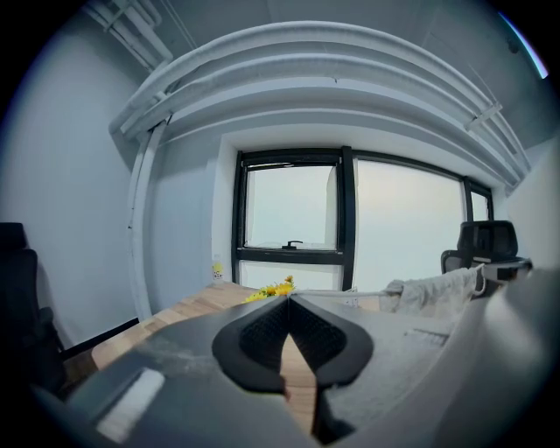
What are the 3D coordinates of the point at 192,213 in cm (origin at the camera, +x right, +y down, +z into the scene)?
(-64.4, -10.0, 83.1)

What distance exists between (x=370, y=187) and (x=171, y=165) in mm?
1746

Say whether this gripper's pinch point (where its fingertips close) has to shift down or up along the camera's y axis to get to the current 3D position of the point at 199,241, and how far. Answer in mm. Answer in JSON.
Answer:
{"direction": "down", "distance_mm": 42}

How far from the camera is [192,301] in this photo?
52.2cm

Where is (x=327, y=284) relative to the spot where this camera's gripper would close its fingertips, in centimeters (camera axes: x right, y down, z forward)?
(35.7, 42.3, 89.8)

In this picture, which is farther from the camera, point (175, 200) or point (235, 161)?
point (235, 161)

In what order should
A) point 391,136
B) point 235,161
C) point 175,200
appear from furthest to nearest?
point 235,161
point 175,200
point 391,136

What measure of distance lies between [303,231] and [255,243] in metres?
0.421

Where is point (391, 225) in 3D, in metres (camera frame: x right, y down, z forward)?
(0.916, -0.015, 0.936)

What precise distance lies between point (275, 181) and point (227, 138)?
52.2cm

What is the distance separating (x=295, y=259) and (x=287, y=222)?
30.6 cm

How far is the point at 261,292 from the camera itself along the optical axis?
41.7cm

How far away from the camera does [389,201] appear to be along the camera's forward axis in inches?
37.05

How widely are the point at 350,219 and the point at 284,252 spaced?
56.0cm

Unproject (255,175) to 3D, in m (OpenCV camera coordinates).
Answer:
(-0.253, -0.462, 1.119)

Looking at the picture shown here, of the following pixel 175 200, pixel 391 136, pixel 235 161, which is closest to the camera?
pixel 391 136

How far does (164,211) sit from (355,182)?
1610 mm

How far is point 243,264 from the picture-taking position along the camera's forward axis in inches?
43.45

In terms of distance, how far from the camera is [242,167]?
3.532ft

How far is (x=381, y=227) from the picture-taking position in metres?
0.952

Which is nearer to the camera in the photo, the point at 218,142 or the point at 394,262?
the point at 218,142

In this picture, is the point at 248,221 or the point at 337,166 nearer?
the point at 337,166

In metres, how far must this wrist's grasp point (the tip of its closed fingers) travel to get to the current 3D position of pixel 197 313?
0.587

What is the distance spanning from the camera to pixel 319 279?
101.7 centimetres

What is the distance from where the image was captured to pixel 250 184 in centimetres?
113.1

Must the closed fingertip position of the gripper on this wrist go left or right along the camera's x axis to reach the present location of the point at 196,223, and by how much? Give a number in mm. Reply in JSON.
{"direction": "left", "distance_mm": 612}

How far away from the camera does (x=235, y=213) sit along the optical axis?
1.056 metres
